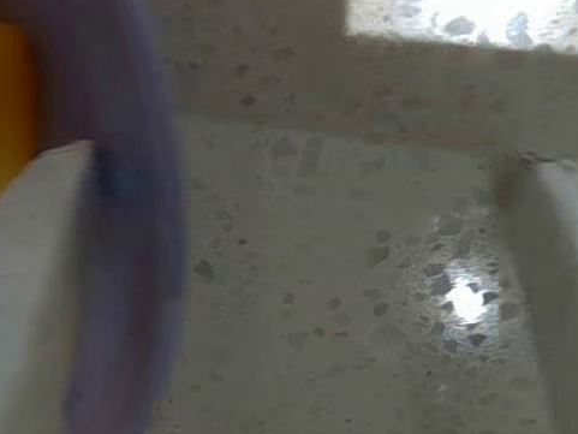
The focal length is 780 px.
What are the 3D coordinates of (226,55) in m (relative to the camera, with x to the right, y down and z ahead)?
(-0.010, -0.026, 0.123)

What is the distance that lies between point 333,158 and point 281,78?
0.63 inches

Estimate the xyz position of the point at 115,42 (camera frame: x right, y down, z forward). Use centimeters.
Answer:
(-2.7, -2.7, 11.7)

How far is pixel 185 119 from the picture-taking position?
12.8cm

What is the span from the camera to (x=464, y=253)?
13.7cm

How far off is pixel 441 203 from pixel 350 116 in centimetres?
2.2

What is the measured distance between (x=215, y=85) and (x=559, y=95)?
0.177ft

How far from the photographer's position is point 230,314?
14.5cm

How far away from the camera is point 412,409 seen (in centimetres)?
15.2

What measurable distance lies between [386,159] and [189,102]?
0.034 metres

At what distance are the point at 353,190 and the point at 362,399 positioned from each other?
0.045 metres

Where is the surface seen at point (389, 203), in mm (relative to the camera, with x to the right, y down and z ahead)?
(17, -2, 133)

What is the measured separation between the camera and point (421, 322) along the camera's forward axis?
0.470 ft

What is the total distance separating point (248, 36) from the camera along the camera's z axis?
121mm

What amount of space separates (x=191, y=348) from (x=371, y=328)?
3.5 centimetres

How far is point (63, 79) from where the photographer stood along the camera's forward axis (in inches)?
4.68

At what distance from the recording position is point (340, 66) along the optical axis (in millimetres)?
123

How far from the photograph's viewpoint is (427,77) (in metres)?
0.123
